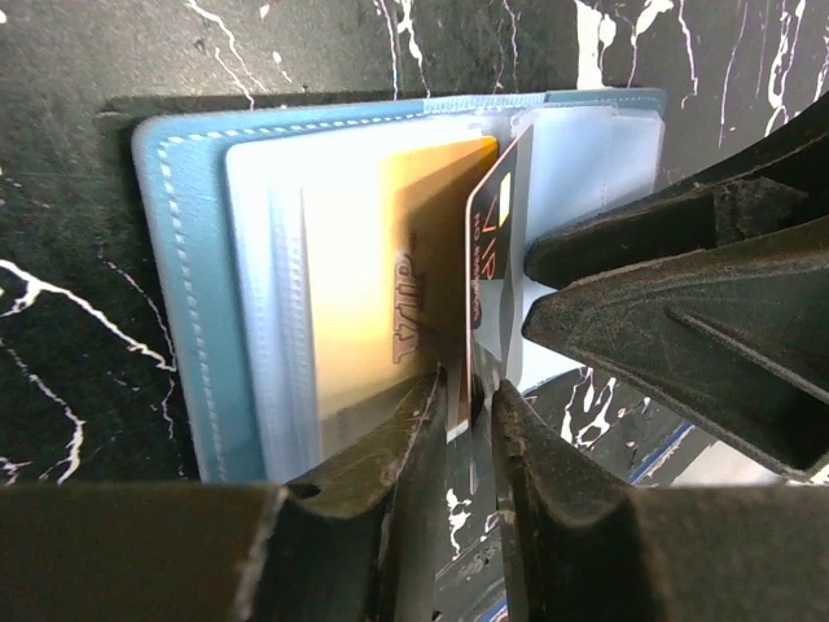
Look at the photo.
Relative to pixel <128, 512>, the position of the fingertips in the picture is higher.
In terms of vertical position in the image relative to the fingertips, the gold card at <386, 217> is further up.
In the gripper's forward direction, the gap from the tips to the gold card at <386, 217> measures 1.4 cm.
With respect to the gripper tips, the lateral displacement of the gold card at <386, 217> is 1.7 cm to the left.
